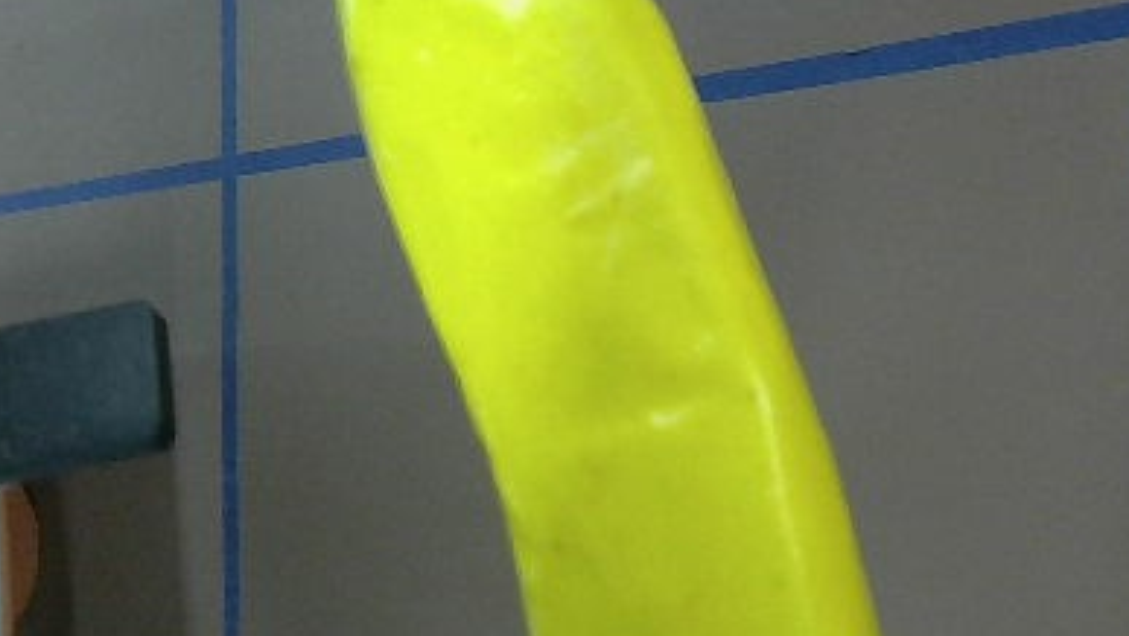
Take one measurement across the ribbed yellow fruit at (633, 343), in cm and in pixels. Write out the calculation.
True size ~ 3.7 cm
Edge pixels: (461, 390), (774, 305)
Size in the image = sqrt((774 - 461)**2 + (390 - 305)**2) = 324 px
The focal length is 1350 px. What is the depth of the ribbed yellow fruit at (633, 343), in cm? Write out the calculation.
Depth = focal length * true size / size in the image = 1350 * 3.7 / 324 = 15.4 cm
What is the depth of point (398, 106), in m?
0.151
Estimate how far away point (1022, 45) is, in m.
0.407
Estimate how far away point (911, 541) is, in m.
0.414
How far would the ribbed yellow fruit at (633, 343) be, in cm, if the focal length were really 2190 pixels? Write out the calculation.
Depth = focal length * true size / size in the image = 2190 * 3.7 / 324 = 25.0 cm
